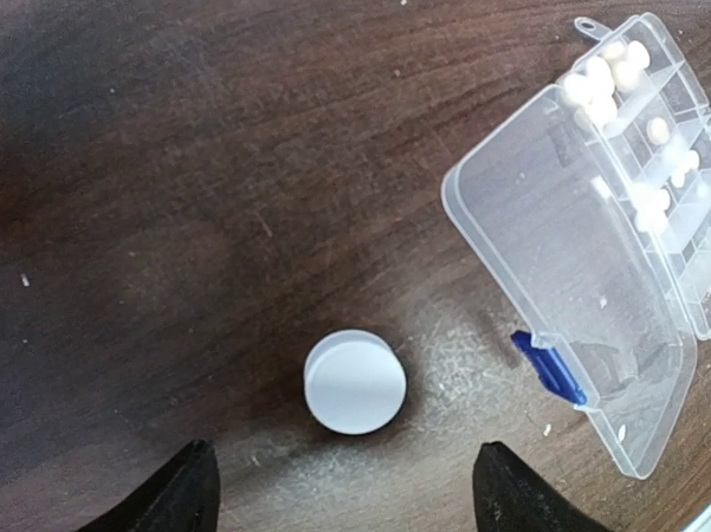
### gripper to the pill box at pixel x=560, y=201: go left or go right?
Right.

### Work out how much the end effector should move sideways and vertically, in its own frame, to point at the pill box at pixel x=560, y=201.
7.3 cm to the right, 5.4 cm up.

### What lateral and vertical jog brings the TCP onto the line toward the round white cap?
0.2 cm to the right, 1.4 cm up.

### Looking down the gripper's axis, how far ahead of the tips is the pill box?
5.8 cm.

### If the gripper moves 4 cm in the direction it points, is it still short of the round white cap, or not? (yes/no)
No.

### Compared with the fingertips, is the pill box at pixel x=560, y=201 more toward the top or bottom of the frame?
Top.

